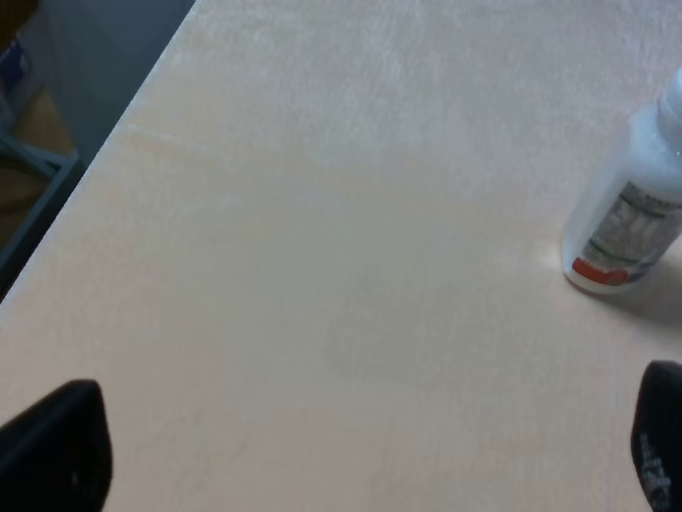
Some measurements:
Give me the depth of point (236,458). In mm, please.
346 mm.
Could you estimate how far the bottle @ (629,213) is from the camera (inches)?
14.3 in.
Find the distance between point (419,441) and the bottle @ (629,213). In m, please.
0.172 m.
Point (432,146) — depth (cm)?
49.8 cm.
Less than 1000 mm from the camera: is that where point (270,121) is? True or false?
True.
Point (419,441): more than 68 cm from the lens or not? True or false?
False.
